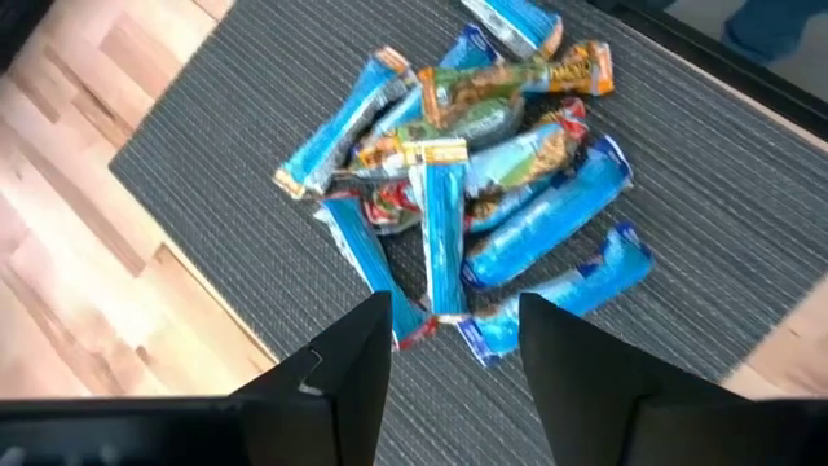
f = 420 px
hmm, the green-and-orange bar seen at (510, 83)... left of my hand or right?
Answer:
Right
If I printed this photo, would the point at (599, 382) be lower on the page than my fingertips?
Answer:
Yes
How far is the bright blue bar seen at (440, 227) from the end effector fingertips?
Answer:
Approximately 15.0 centimetres
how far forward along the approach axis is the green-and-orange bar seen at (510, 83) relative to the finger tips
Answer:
Approximately 19.7 centimetres
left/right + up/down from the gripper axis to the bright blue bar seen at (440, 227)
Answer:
0.3 centimetres to the right; 2.7 centimetres down
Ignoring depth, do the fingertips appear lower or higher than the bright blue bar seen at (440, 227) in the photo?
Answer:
Lower
